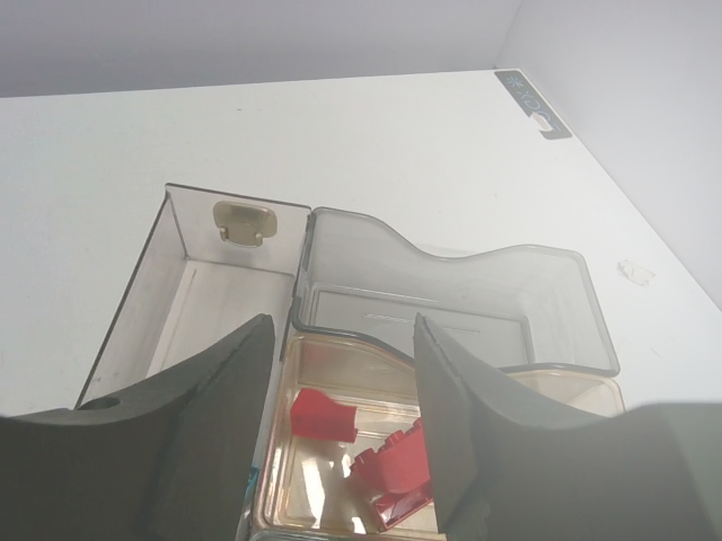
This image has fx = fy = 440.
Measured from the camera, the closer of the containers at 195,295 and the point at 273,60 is the containers at 195,295.
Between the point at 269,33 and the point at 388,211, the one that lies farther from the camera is the point at 269,33.
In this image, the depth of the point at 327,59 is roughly 0.450 metres.
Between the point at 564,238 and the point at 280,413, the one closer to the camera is the point at 280,413.
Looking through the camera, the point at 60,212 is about 0.292 metres away.
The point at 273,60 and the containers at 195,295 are 0.276 metres apart.
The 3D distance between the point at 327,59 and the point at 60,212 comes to 0.292 metres.
